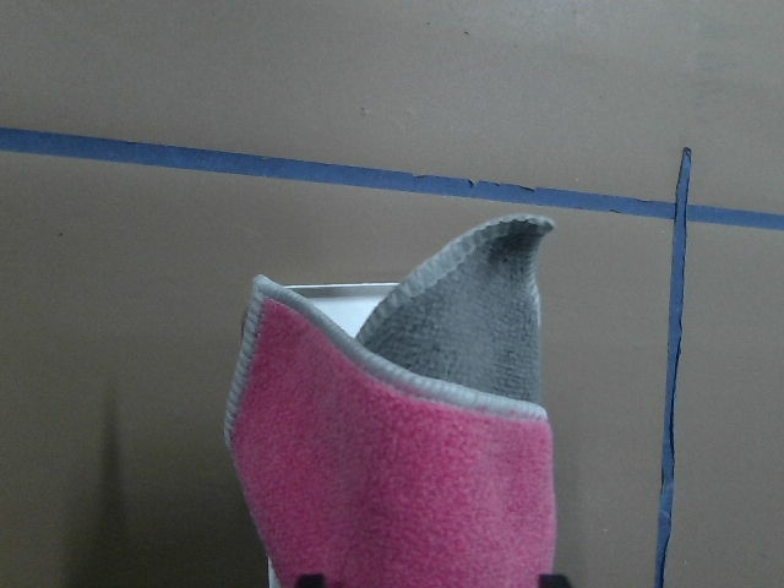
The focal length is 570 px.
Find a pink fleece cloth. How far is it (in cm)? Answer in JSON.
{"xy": [380, 486], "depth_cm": 14.7}
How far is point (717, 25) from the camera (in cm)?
34.5
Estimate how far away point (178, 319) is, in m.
0.263
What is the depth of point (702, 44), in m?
0.342
